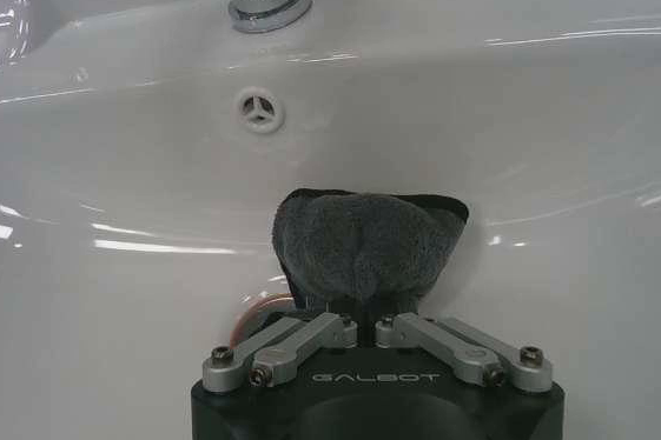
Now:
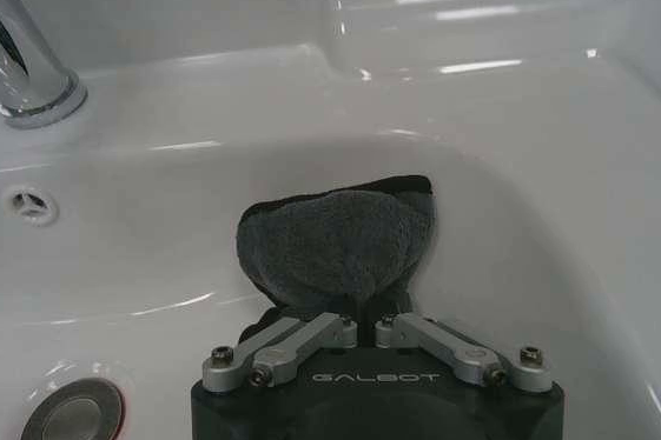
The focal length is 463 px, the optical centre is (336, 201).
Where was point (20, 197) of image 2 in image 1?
[251, 100]
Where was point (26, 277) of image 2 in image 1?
[242, 188]
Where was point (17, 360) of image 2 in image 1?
[227, 270]
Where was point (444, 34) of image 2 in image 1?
out of view
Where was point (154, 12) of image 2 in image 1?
out of view
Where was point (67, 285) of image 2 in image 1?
[279, 200]
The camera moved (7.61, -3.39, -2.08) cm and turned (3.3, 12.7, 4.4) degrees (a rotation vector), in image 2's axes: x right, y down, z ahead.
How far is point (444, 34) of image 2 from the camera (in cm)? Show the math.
Match in image 1: out of view, so can't triangulate
Depth by eye ~ 27.4 cm
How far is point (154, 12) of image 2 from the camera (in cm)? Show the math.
Match in image 1: out of view, so can't triangulate
Depth by eye ~ 28.0 cm
